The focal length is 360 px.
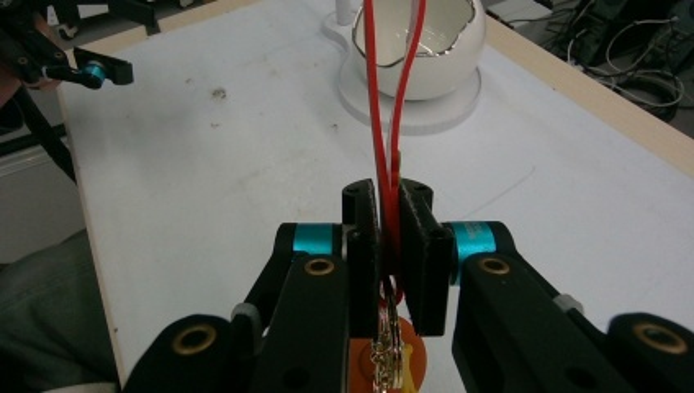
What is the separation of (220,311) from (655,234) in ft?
1.21

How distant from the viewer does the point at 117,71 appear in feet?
0.96

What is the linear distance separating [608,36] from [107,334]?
1712mm

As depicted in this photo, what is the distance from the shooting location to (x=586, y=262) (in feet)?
0.95

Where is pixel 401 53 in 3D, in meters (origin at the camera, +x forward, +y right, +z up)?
(0.412, 0.064, 0.166)

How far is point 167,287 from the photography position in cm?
29.5

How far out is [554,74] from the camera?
1.475 feet

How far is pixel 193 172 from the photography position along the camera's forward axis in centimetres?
36.4

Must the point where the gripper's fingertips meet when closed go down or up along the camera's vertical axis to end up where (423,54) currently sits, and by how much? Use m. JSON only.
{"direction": "up", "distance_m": 0.132}

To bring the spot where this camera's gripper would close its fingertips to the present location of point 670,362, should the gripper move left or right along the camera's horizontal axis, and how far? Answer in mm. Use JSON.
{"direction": "right", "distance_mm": 36}

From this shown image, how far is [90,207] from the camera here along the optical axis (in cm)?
34.8

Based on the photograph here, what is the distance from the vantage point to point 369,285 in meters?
0.08

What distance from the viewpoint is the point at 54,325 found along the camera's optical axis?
34.5cm

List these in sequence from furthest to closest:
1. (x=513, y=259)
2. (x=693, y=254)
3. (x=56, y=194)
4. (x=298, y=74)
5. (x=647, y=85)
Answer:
1. (x=647, y=85)
2. (x=56, y=194)
3. (x=298, y=74)
4. (x=693, y=254)
5. (x=513, y=259)

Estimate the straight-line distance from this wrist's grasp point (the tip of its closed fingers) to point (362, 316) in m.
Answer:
0.04

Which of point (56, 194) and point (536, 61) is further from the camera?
point (56, 194)

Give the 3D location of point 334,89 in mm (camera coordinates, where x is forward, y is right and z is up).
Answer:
(425, -14, 127)

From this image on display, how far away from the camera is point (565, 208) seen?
0.32 meters

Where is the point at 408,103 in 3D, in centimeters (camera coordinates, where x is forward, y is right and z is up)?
(38.2, 6.6, 9.9)

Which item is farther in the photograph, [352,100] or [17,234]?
[17,234]

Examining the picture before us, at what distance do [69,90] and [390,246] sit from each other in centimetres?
53.2

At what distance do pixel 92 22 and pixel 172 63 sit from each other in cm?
178.2

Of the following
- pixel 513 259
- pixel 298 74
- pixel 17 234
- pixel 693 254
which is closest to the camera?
pixel 513 259

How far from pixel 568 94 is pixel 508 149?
0.14 meters

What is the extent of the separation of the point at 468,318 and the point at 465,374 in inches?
0.50

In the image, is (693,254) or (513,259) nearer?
(513,259)

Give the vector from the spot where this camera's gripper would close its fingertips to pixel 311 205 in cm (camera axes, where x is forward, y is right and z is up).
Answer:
(22.0, -4.1, -0.2)
